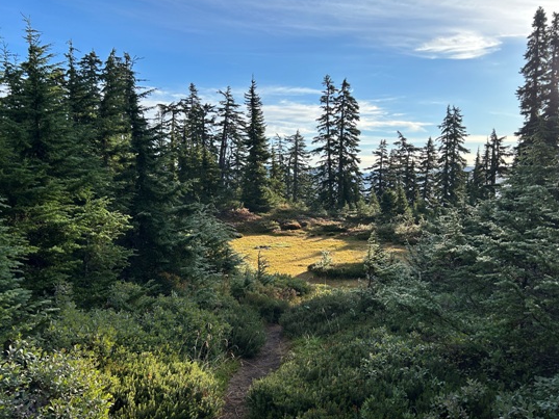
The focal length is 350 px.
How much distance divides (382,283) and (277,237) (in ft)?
67.7

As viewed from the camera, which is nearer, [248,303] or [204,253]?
[248,303]

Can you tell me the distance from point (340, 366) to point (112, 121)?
11.3 meters

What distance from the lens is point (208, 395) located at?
623 centimetres

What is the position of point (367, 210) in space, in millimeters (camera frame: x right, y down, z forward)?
(10183, 140, 40601)

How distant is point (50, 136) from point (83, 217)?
2202 mm

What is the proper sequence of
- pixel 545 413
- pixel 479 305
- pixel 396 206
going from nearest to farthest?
pixel 545 413 → pixel 479 305 → pixel 396 206

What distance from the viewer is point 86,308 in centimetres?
917

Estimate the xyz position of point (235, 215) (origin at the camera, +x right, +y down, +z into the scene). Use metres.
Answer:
(-4.55, 0.67, 36.87)

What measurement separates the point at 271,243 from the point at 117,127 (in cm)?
1892

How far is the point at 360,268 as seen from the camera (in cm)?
2056

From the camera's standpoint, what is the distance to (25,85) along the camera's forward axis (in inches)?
352

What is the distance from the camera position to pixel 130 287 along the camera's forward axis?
968cm

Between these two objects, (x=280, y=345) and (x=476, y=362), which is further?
(x=280, y=345)

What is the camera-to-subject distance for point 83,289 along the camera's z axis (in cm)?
921

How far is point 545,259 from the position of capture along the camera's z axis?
5185 millimetres

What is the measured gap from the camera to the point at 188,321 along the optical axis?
8.63m

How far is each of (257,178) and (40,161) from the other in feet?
107

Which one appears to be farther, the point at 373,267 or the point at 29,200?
the point at 373,267

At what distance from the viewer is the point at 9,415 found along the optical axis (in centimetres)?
384

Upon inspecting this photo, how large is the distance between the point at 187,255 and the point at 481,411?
10.1 m

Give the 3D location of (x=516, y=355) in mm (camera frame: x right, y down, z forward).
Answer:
(3788, 2328, 5573)

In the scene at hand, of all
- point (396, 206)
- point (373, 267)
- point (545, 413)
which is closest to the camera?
point (545, 413)
